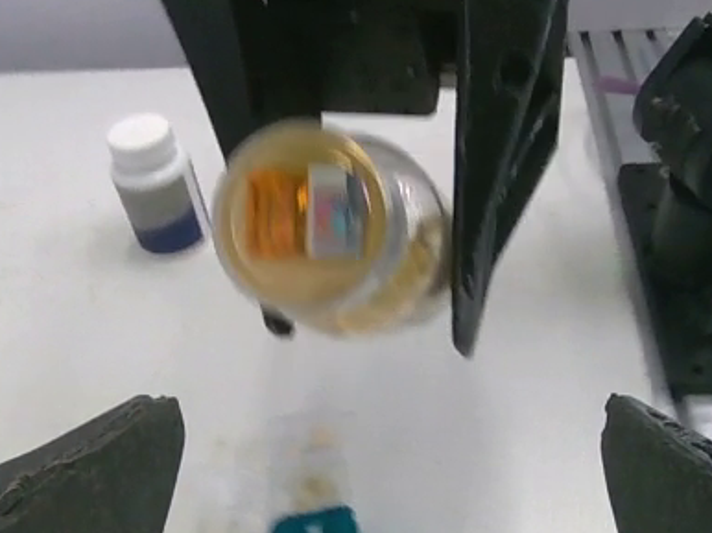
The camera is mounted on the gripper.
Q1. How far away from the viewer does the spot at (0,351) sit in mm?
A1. ~450 mm

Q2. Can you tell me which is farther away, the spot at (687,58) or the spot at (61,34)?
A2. the spot at (61,34)

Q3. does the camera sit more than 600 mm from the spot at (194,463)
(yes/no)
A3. no

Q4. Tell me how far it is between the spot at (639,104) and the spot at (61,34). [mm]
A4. ~558 mm

